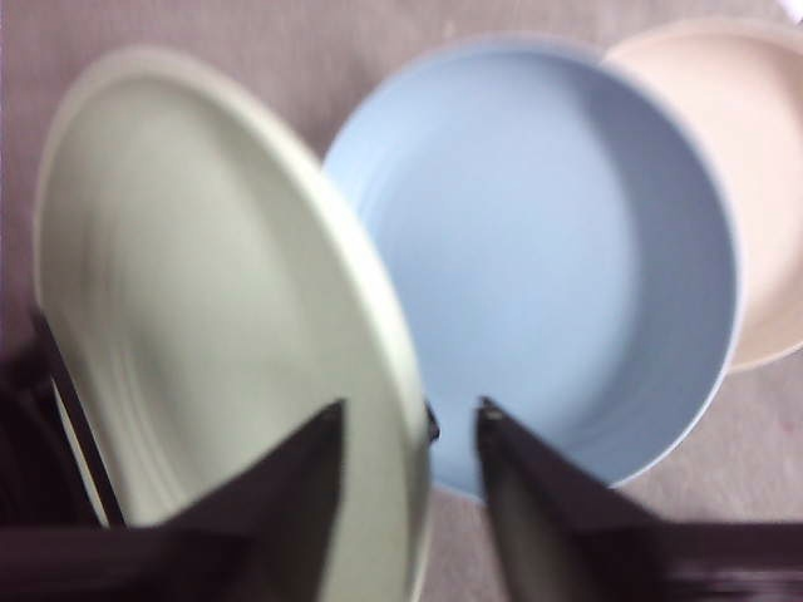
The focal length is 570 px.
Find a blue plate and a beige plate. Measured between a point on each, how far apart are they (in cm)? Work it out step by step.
Blue plate: at (545, 218), depth ≈ 25.1 cm
Beige plate: at (729, 75), depth ≈ 32.3 cm
Difference in the image plane ≈ 15.1 cm
Depth difference = 32.3 - 25.1 = 7.2 cm
Straight-line distance = √(difference in the image plane² + depth difference²) = √(15.1² + 7.2²) = 16.7 cm
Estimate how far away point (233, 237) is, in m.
0.174
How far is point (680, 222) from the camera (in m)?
0.210
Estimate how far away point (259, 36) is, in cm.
39.2
